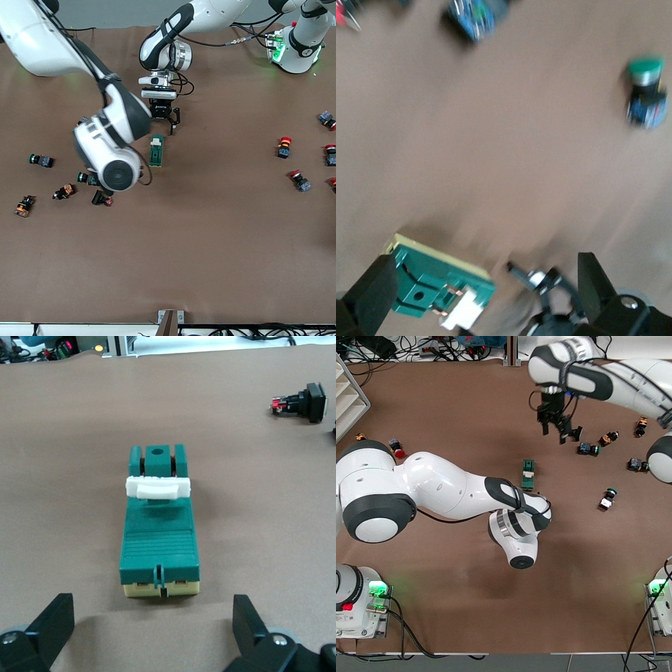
Measured sideways from the fingers, the position of the load switch at (434, 288) is 5 cm to the left.
Along the gripper's pointing direction, the load switch at (434, 288) lies ahead of the fingertips by 10 cm.
According to the wrist camera, the load switch at (434, 288) sits relative to the claw's center line at 8 cm down.
